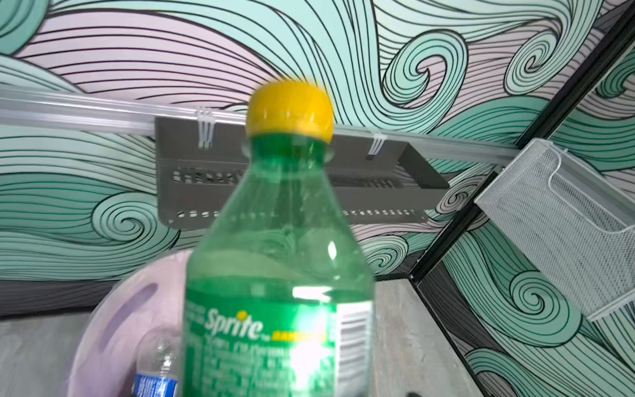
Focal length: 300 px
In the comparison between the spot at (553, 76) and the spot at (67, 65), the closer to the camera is the spot at (67, 65).
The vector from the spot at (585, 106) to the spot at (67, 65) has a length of 0.829 m.
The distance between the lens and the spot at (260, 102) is 0.115 m.
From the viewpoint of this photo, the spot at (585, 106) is 0.651 m away.
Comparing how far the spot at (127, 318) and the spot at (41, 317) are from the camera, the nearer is the spot at (127, 318).
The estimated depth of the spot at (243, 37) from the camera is 0.389 m.
